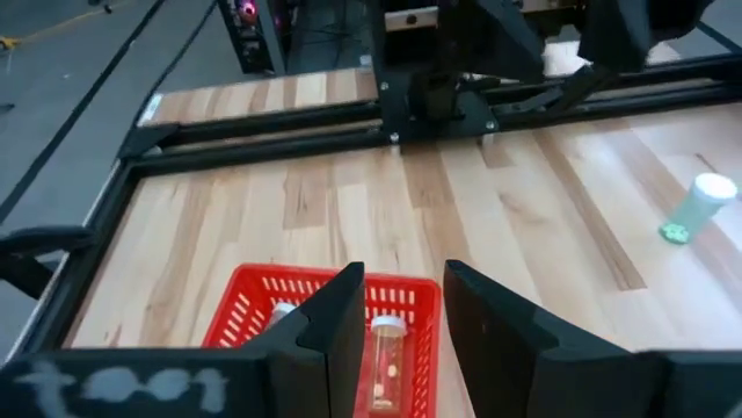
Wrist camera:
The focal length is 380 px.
[request] In the camera's view, which way, right or left, should the bottle at (712,192) be pushed to move it toward the gripper?
[reply] left
[request] Moving the bottle at (712,192) away from the photo's centre by pulling: which side is the puller on, left or right?
[reply] right
